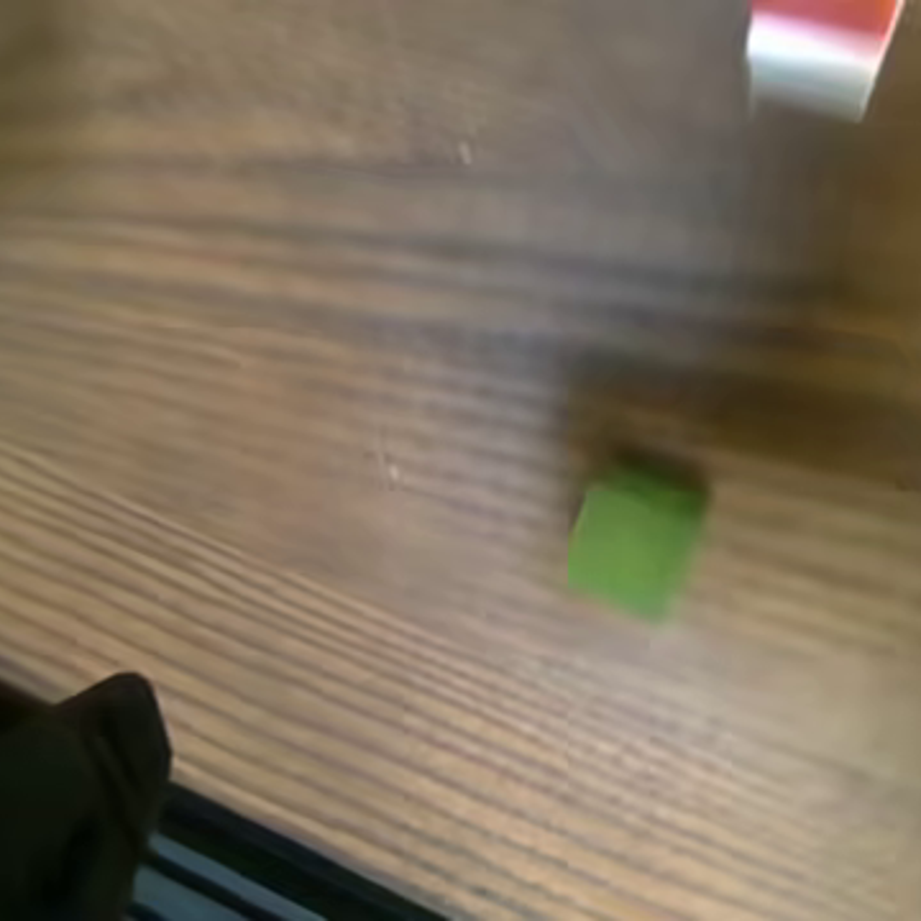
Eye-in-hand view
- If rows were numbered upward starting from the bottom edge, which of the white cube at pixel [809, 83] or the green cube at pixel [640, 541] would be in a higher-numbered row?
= the white cube
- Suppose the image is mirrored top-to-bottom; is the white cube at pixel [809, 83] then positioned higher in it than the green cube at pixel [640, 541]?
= no
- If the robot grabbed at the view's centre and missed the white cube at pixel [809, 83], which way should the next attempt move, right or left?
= right
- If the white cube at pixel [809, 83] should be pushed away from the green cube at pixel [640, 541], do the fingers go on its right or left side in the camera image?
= left
